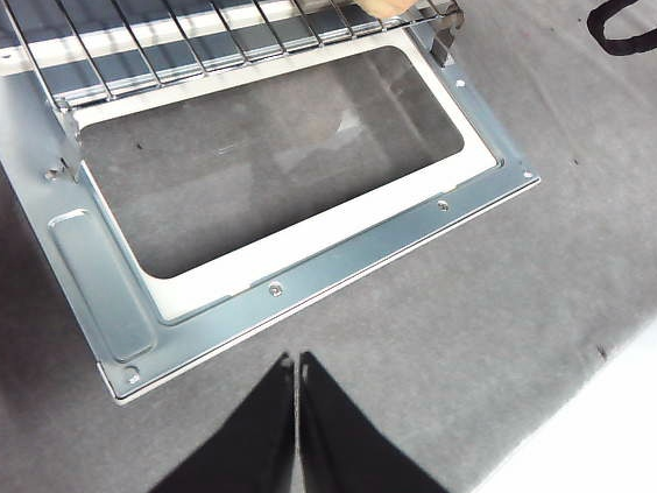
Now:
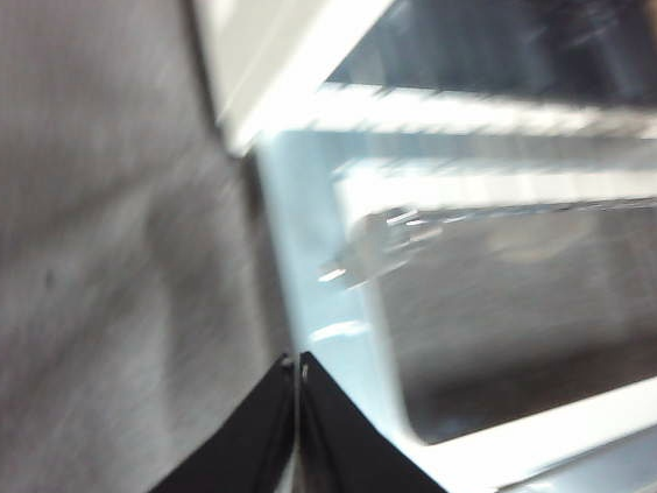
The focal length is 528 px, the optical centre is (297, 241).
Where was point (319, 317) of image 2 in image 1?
[51, 209]
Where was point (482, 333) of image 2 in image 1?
[253, 201]
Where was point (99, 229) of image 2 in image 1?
out of view
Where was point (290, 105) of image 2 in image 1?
out of view
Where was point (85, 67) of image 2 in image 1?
out of view
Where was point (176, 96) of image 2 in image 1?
out of view
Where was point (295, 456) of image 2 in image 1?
on the gripper
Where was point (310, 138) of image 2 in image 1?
[19, 81]
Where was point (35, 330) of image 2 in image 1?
out of view
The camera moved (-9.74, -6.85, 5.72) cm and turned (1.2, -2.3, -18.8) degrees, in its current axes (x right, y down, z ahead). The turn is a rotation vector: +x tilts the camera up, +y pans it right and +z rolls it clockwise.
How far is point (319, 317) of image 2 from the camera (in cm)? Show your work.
In image 1: (51, 209)
Lens distortion: small
Corrected for the turn = (51, 209) rotated by (-1.2, 2.3, 18.8) degrees = (98, 148)
Parallax in x = 98 - 319 = -221 px
Pixels from centre = 98 - 297 = -199 px
Depth = (focal length * move right - pixels from centre * move ahead) / parallax = (528 * (-9.74) - (-199) * 5.72) / (-221) = (-5142.72 - (-1138.28)) / (-221) = -4004.44 / (-221) = 18.1 cm
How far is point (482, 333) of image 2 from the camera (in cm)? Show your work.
In image 1: (253, 201)
Lens distortion: small
Corrected for the turn = (253, 201) rotated by (-1.2, 2.3, 18.8) degrees = (287, 203)
Parallax in x = 287 - 482 = -195 px
Pixels from centre = 287 - 297 = -10 px
Depth = (focal length * move right - pixels from centre * move ahead) / parallax = (528 * (-9.74) - (-10) * 5.72) / (-195) = (-5142.72 - (-57.2)) / (-195) = -5085.52 / (-195) = 26.1 cm
